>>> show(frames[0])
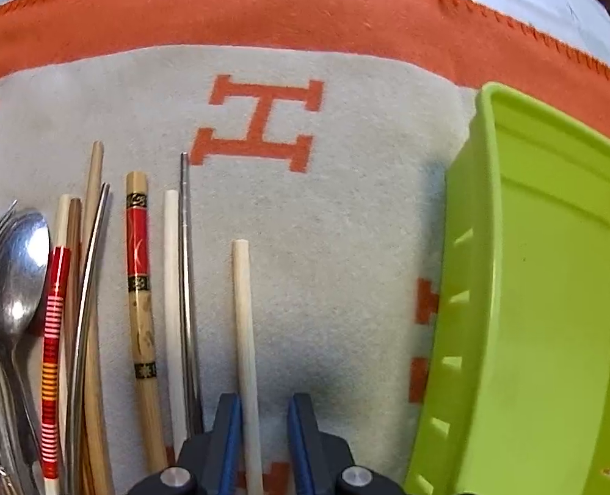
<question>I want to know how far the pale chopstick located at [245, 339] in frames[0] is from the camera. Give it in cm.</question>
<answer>Maybe 12.4 centimeters.</answer>
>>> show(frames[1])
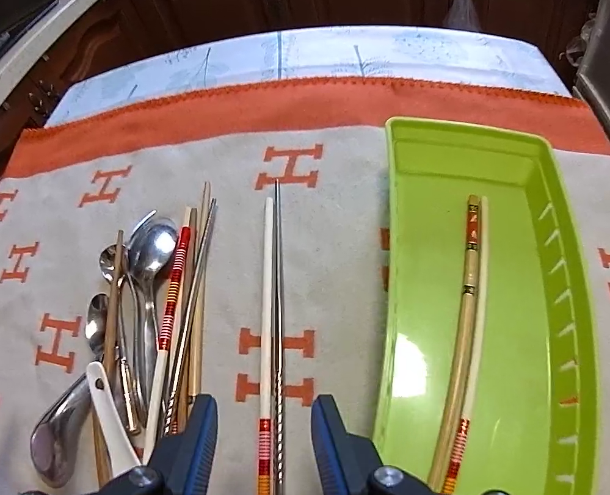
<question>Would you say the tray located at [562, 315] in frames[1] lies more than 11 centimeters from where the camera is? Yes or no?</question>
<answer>yes</answer>
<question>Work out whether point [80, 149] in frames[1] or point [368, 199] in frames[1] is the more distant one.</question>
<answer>Point [80, 149] in frames[1], it's more distant.</answer>
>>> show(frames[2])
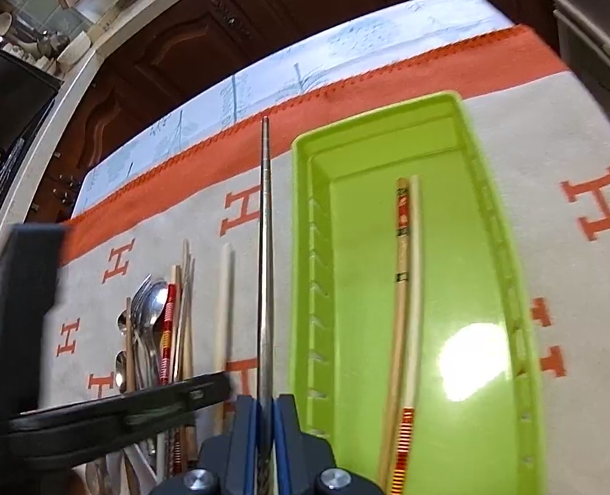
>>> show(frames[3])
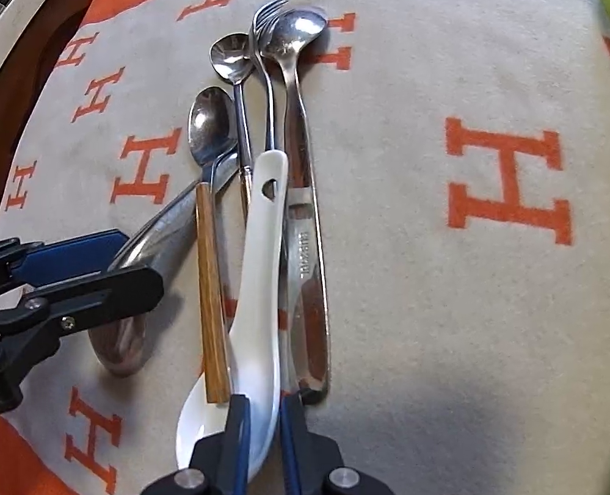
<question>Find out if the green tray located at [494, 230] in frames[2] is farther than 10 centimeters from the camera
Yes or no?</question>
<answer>yes</answer>
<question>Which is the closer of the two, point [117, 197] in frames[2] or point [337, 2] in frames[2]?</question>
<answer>Point [117, 197] in frames[2] sits closer.</answer>
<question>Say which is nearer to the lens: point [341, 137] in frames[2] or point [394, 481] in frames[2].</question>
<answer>Should be point [394, 481] in frames[2].</answer>
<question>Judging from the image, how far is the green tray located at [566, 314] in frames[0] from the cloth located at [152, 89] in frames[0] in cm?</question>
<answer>~20.5 centimeters</answer>
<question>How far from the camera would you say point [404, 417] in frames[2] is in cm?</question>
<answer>Roughly 17.7 centimeters from the viewpoint.</answer>
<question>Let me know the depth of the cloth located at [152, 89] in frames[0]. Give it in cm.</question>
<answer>14.6 centimeters from the camera.</answer>
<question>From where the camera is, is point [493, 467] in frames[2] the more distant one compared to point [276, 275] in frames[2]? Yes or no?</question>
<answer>no</answer>
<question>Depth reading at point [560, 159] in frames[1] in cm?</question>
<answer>Approximately 26.4 centimeters.</answer>
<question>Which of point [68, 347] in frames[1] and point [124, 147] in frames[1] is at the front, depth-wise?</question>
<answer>That would be point [68, 347] in frames[1].</answer>
